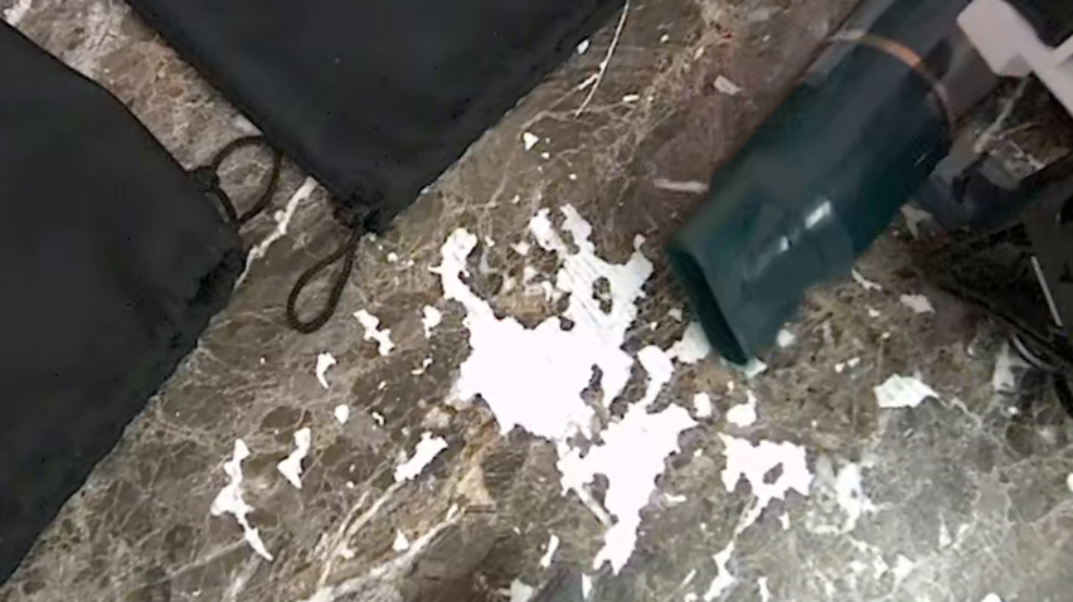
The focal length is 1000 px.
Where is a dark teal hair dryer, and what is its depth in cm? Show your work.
Pixel: (852, 141)
Edges: (771, 115), (895, 216)
Size in pixels = √((895 − 771)² + (216 − 115)²) = 160 px
True size ≈ 5.9 cm
Distance from the camera = focal length × true size / size in pixels = 1000 × 5.9 / 160 = 36.9 cm
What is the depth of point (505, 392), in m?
0.41
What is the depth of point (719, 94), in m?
0.46
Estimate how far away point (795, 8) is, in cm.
47.4
